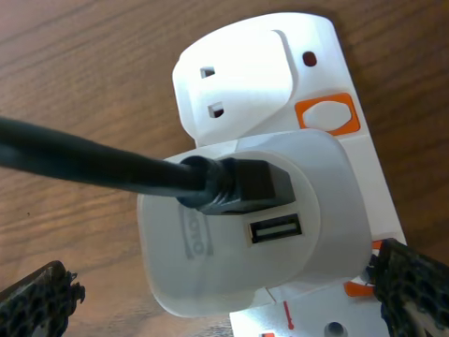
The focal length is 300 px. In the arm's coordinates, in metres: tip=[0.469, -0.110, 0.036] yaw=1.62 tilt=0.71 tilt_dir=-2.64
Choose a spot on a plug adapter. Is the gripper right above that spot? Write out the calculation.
Plug adapter: at (232, 233)
Going straight down, the gripper lands at: (209, 278)
Error right in the picture ≈ 0.011 m
Error up in the picture ≈ 0.014 m
Picture right, in the arm's axes = (cos(yaw), sin(yaw)) = (cos(1.62), sin(1.62)) = (-0.049, 0.999)
Picture up, in the arm's axes = (-sin(yaw), cos(yaw)) = (-0.999, -0.049)
Move = error right × picture right + error up × picture up = 0.011 × (-0.049, 0.999) + 0.014 × (-0.999, -0.049) = (-0.015, 0.010) m
Goal = tip + move = (0.469, -0.110) + (-0.015, 0.010) = (0.454, -0.100) m
Distance to move = √((-0.015)² + 0.010²) = 0.018 m
Lined up (within 0.02 m)? 0.018 < 0.02, so yes
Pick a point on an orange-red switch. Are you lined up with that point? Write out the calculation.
Orange-red switch: at (325, 114)
Going straight down, the gripper lands at: (209, 278)
Error right in the picture ≈ 0.037 m
Error up in the picture ≈ 0.056 m
Picture right, in the arm's axes = (cos(yaw), sin(yaw)) = (cos(1.62), sin(1.62)) = (-0.049, 0.999)
Picture up, in the arm's axes = (-sin(yaw), cos(yaw)) = (-0.999, -0.049)
Move = error right × picture right + error up × picture up = 0.037 × (-0.049, 0.999) + 0.056 × (-0.999, -0.049) = (-0.058, 0.034) m
Goal = tip + move = (0.469, -0.110) + (-0.058, 0.034) = (0.411, -0.076) m
Distance to move = √((-0.058)² + 0.034²) = 0.067 m
Lined up (within 0.02 m)? 0.067 ≥ 0.02, so no
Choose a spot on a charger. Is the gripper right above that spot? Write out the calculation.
Charger: at (54, 153)
Going straight down, the gripper lands at: (209, 278)
Error right in the picture ≈ 0.009 m (as if seen from straight overhead; perspective puts the point's pixel left of the landing spot)
Error up in the picture ≈ 0.023 m
Picture right, in the arm's axes = (cos(yaw), sin(yaw)) = (cos(1.62), sin(1.62)) = (-0.049, 0.999)
Picture up, in the arm's axes = (-sin(yaw), cos(yaw)) = (-0.999, -0.049)
Move = error right × picture right + error up × picture up = 0.009 × (-0.049, 0.999) + 0.023 × (-0.999, -0.049) = (-0.023, 0.008) m
Goal = tip + move = (0.469, -0.110) + (-0.023, 0.008) = (0.446, -0.102) m
Distance to move = √((-0.023)² + 0.008²) = 0.024 m
Lined up (within 0.02 m)? 0.024 ≥ 0.02, so no
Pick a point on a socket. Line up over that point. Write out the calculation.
Socket: at (289, 65)
Going straight down, the gripper lands at: (209, 278)
Error right in the picture ≈ 0.026 m
Error up in the picture ≈ 0.076 m
Picture right, in the arm's axes = (cos(yaw), sin(yaw)) = (cos(1.62), sin(1.62)) = (-0.049, 0.999)
Picture up, in the arm's axes = (-sin(yaw), cos(yaw)) = (-0.999, -0.049)
Move = error right × picture right + error up × picture up = 0.026 × (-0.049, 0.999) + 0.076 × (-0.999, -0.049) = (-0.077, 0.022) m
Goal = tip + move = (0.469, -0.110) + (-0.077, 0.022) = (0.392, -0.088) m
Distance to move = √((-0.077)² + 0.022²) = 0.080 m
Already lined up (within 0.02 m)? 0.080 ≥ 0.02, so no
